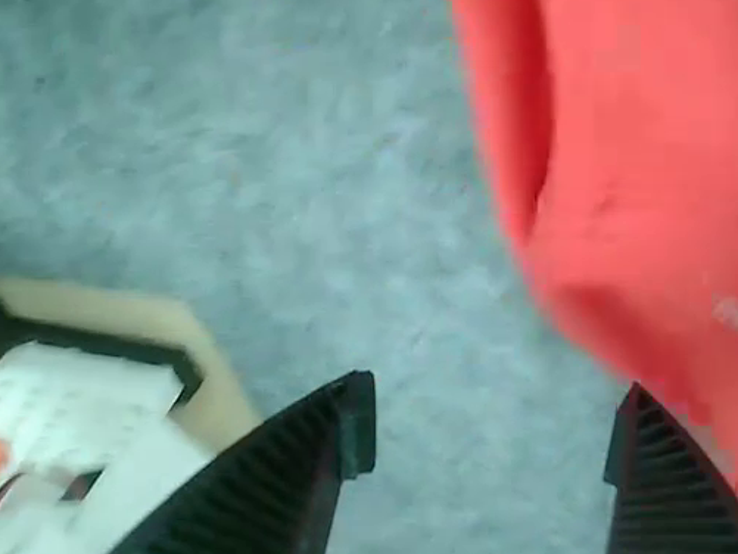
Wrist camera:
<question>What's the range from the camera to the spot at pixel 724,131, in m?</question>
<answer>0.150 metres.</answer>
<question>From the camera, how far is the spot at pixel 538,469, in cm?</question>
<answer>22.5 centimetres.</answer>
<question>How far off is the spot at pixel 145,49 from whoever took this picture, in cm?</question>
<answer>17.6 centimetres.</answer>
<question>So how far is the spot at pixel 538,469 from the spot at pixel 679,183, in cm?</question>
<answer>11.3 centimetres.</answer>
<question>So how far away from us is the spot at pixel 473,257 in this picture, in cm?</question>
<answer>19.0 centimetres.</answer>
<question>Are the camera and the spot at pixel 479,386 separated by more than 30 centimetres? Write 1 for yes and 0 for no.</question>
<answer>0</answer>
